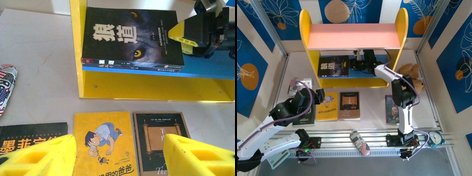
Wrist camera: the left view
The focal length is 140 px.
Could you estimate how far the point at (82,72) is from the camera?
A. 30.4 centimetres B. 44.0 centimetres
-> A
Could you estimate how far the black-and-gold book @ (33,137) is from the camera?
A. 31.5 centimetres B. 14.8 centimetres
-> A
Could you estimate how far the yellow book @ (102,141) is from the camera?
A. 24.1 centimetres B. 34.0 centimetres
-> B
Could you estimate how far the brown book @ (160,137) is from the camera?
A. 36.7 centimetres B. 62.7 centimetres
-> A
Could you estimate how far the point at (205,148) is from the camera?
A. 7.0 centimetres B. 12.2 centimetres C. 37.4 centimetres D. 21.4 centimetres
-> A
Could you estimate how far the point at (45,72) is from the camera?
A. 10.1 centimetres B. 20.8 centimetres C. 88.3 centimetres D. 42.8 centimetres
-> D
